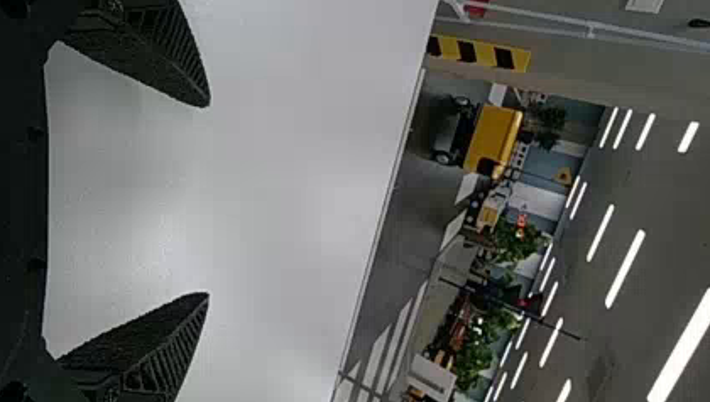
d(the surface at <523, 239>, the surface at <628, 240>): 3.1 m
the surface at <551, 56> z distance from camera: 1.7 m
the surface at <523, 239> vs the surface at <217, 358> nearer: the surface at <217, 358>
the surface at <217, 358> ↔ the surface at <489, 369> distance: 10.4 m
